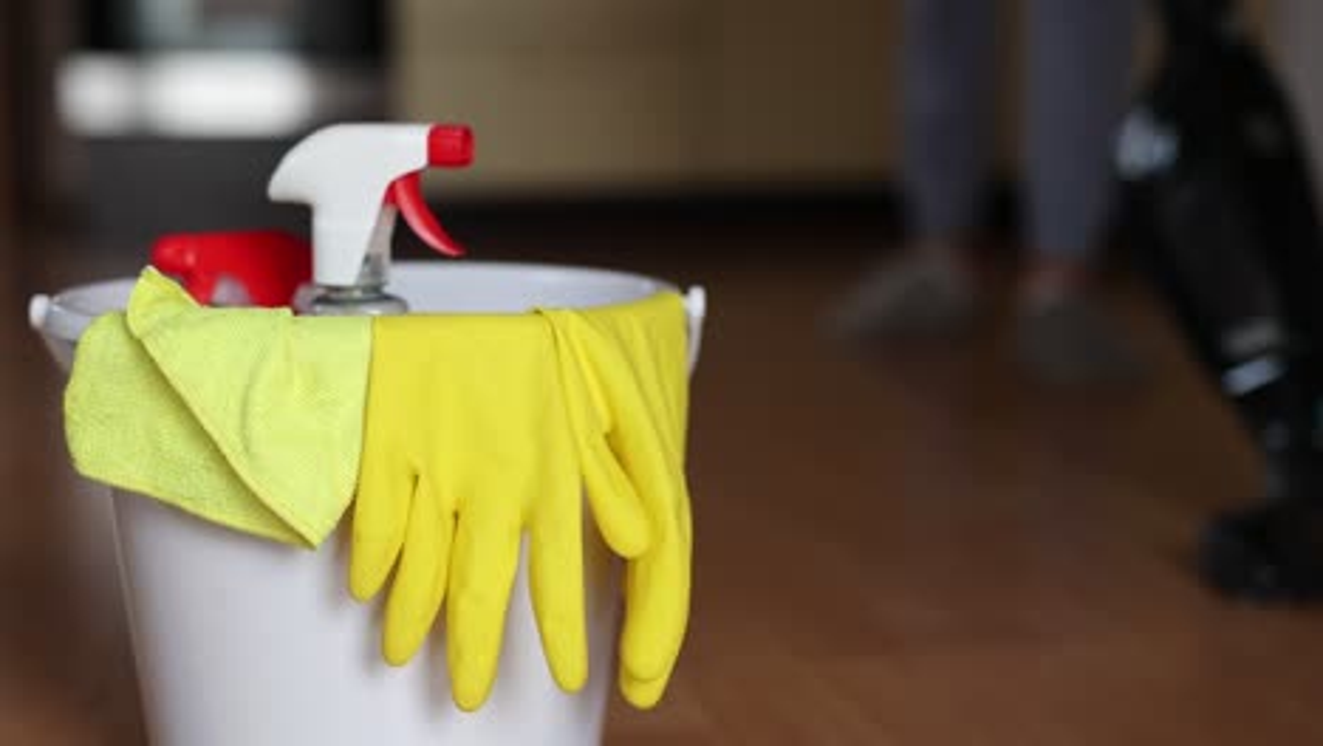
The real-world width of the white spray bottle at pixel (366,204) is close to 0.1 metres.
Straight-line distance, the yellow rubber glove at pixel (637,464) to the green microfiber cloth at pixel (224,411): 0.2 metres.
